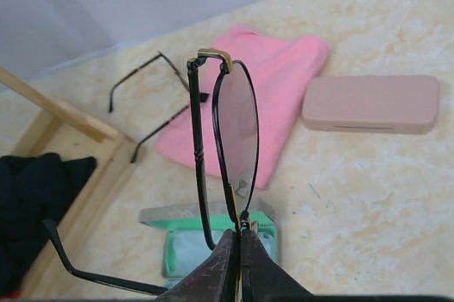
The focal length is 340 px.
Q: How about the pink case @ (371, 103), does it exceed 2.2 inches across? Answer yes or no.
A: yes
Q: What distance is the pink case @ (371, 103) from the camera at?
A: Maybe 42.2 centimetres.
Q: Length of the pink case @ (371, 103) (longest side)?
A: It's about 16.4 centimetres long.
